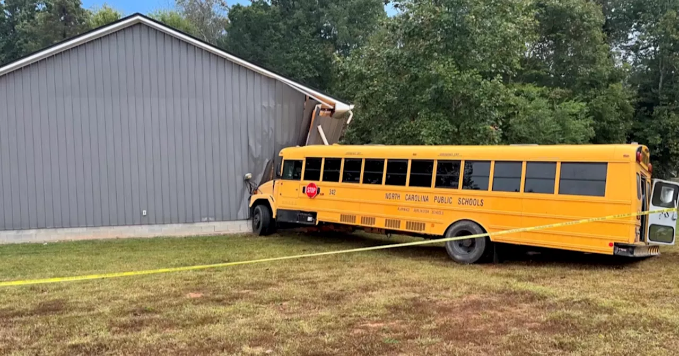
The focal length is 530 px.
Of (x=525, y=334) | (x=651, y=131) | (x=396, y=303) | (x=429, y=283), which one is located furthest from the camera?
(x=651, y=131)

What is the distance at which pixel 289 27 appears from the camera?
140 ft

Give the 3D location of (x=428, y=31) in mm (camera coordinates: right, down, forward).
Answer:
(2635, -4350, 15688)

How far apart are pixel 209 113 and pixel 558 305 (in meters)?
11.3

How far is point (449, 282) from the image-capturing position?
8078 mm

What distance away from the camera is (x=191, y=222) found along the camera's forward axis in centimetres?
1496

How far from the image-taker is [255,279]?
27.8 ft

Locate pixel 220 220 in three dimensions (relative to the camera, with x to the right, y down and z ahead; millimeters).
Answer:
(-3421, 1232, 15266)

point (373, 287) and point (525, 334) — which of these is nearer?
point (525, 334)

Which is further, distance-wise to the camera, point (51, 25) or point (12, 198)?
point (51, 25)

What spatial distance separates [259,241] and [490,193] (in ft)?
20.2

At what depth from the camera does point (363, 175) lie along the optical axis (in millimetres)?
11875

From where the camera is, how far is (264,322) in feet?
19.6

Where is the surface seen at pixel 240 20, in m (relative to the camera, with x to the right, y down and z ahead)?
(-7.96, -12.66, 42.56)

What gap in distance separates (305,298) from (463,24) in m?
10.9

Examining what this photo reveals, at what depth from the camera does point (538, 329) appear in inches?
221

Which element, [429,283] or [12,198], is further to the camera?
[12,198]

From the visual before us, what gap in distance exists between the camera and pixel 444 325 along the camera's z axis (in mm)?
5848

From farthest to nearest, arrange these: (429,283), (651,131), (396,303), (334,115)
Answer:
(651,131)
(334,115)
(429,283)
(396,303)

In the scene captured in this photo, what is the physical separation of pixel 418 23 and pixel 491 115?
3.49 m

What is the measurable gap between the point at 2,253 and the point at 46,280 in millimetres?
5691

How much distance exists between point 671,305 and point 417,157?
5465 mm

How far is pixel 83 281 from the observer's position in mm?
8391
